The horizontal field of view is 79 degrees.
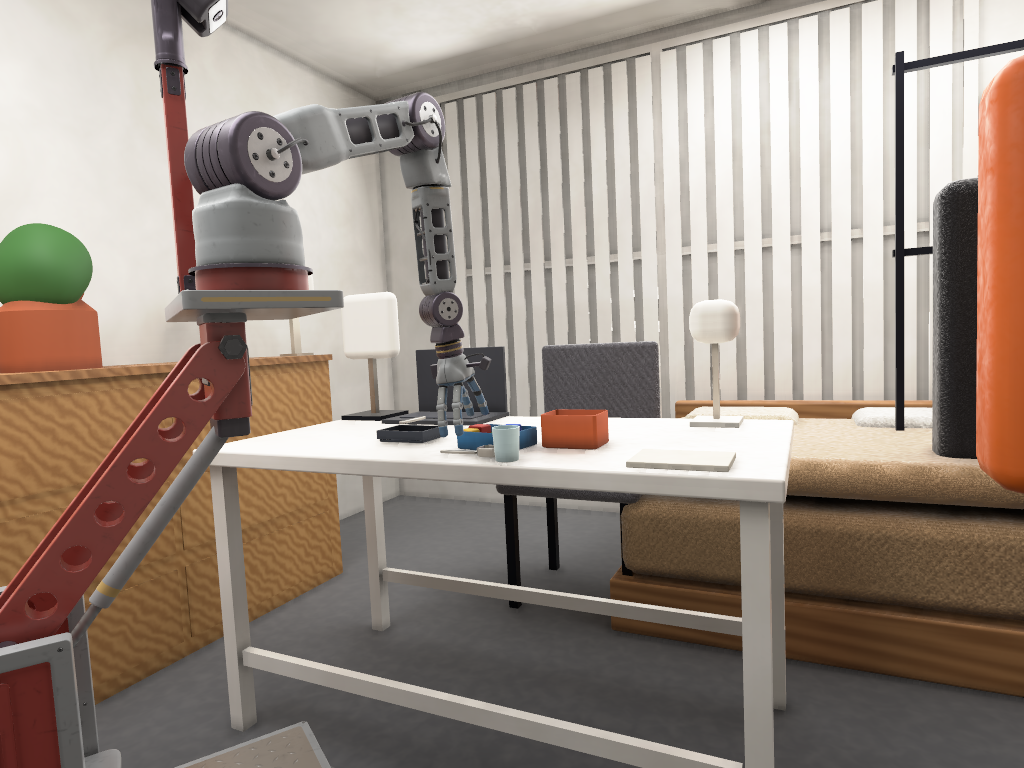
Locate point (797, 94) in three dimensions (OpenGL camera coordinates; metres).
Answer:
(1.351, 1.370, -2.939)

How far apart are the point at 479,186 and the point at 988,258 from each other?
9.292 ft

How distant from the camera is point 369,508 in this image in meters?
2.165

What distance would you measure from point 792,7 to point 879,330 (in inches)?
61.73

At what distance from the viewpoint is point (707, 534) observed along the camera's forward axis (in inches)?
77.72

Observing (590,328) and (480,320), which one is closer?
(590,328)

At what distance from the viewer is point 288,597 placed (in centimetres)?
248.4

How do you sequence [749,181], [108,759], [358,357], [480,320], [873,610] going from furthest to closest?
[480,320] → [749,181] → [358,357] → [873,610] → [108,759]

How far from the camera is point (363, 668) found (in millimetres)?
1943

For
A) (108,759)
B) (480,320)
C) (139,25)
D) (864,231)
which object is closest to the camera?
(108,759)

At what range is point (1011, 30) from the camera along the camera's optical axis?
2.583 metres

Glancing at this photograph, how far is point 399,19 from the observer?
2968 millimetres

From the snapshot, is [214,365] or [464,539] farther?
[464,539]

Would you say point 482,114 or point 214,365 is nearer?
point 214,365

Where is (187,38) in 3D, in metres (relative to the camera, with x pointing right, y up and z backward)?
(-1.438, 1.531, -2.751)

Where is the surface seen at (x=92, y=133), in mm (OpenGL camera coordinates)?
(-1608, 960, -2380)

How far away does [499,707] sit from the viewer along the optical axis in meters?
1.332

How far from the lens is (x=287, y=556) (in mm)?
2475

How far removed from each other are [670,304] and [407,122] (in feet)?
7.578

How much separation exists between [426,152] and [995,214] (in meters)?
1.117

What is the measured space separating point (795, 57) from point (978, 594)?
2.453 meters

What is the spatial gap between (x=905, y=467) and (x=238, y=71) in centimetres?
324.2

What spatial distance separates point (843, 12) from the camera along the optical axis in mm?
2806
